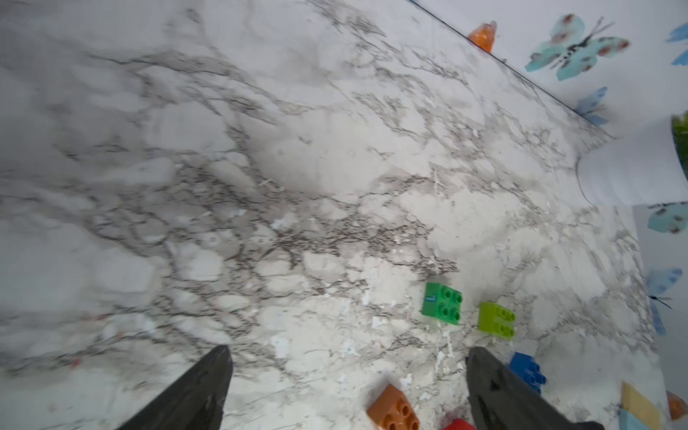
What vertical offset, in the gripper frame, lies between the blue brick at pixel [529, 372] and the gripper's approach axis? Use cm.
down: 18.1

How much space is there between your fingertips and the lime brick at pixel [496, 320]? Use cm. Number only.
24.4

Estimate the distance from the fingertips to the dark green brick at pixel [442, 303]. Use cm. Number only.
17.8

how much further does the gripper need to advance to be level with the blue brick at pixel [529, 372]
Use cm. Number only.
10.9

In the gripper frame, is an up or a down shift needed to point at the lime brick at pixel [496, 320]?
down

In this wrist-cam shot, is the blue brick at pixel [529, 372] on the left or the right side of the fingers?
right

